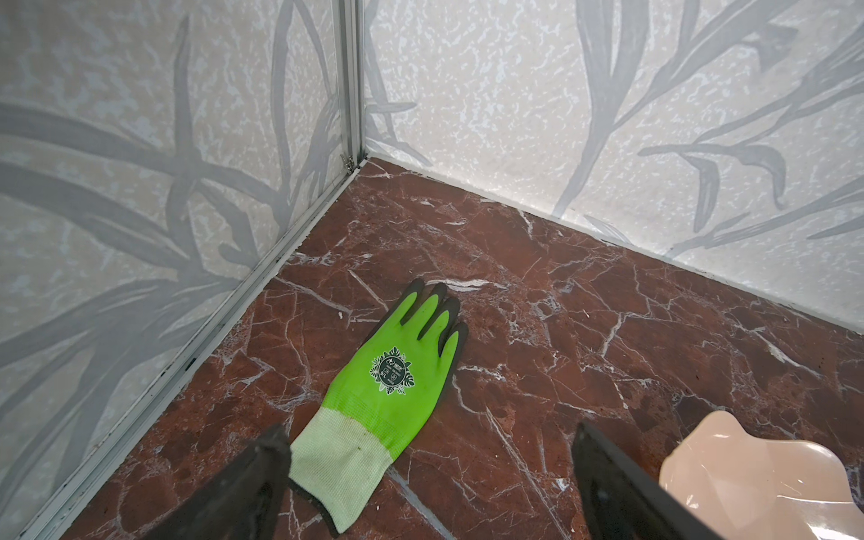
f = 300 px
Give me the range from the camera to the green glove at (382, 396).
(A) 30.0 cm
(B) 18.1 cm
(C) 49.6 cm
(A) 30.0 cm
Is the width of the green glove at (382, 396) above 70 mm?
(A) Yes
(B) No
(A) Yes
